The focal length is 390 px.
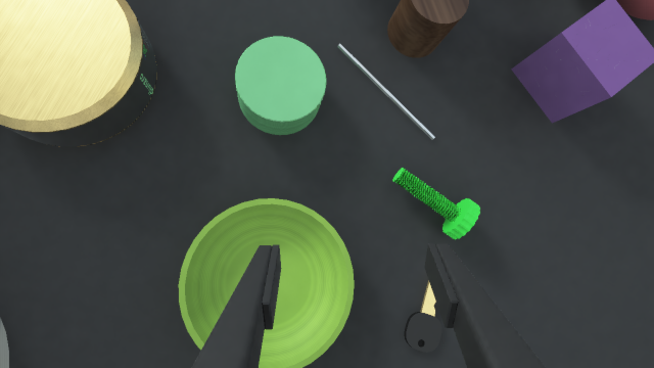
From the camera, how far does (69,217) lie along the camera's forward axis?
0.659ft

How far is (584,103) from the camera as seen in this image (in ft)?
0.75

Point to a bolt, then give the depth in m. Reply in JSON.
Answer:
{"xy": [455, 214], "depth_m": 0.217}

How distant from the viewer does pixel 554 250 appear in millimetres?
241

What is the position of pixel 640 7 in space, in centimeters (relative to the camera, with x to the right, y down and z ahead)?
(20.8, -11.7, 25.6)

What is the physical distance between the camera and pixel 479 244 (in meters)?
0.23

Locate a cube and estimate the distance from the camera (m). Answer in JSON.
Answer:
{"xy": [586, 62], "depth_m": 0.214}

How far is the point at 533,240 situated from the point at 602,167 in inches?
2.89

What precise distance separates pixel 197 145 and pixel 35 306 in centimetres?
11.2

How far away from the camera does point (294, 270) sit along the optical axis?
0.690 ft

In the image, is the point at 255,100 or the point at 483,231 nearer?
the point at 255,100

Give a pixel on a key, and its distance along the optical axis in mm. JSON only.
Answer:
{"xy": [424, 325], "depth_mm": 218}

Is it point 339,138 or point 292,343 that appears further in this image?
point 339,138

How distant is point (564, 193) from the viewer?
24.9 cm

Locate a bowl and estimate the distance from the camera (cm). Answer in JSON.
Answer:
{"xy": [301, 283], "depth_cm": 21.0}

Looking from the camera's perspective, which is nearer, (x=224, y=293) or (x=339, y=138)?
(x=224, y=293)

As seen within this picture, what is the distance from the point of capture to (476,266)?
231 mm

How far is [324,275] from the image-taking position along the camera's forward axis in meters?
0.21

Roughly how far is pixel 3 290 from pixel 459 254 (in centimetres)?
24.2

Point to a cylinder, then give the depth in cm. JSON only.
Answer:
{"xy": [280, 85], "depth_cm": 20.4}

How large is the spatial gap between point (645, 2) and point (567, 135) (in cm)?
9.8

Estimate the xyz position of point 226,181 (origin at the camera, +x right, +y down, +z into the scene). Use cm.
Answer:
(-5.6, -0.1, 21.6)
